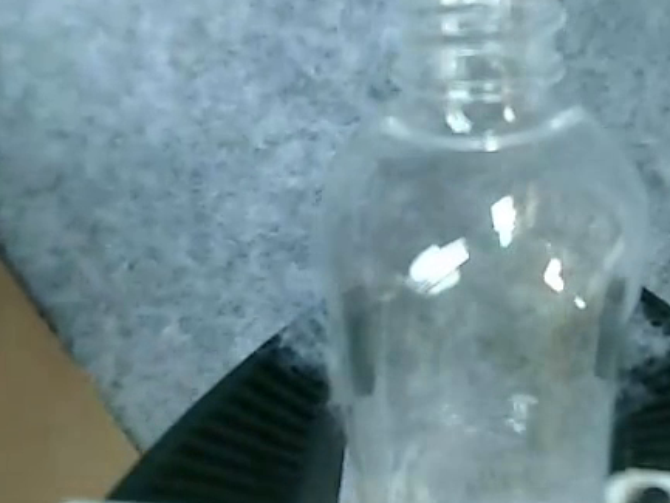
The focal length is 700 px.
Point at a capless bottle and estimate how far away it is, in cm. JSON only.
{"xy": [474, 296], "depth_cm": 11.5}
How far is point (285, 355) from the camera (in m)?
0.11
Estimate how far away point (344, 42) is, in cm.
9.7
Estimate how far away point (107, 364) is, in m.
0.13
